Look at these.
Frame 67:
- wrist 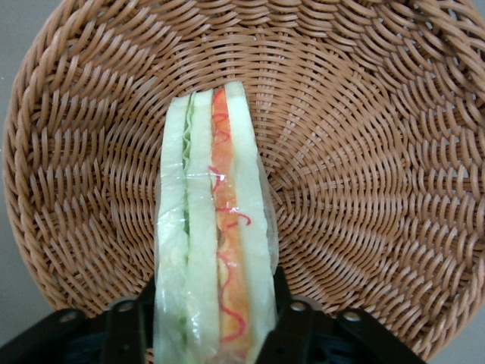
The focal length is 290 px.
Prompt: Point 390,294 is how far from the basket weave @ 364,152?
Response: About 103 millimeters

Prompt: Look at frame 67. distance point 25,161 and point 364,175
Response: About 209 millimeters

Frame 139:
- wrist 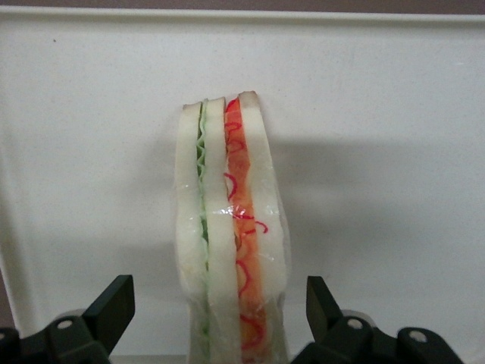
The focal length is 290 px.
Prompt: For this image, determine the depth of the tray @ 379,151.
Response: About 192 millimeters

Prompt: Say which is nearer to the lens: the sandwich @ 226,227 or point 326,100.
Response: The sandwich @ 226,227

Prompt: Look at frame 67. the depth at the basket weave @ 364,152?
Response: About 195 millimeters

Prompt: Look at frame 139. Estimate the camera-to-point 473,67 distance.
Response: About 178 millimeters

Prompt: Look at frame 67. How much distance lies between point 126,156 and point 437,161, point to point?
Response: About 206 millimeters

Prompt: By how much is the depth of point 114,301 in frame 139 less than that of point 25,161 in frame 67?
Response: 39 millimeters

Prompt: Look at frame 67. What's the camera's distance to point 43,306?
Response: About 255 millimeters

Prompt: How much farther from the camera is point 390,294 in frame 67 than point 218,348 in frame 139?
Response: 88 millimeters

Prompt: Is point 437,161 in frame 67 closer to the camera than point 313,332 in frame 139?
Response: Nope

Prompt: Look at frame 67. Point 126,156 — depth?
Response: About 208 millimeters

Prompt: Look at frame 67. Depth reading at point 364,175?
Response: About 198 millimeters

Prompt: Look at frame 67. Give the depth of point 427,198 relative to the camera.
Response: About 194 millimeters

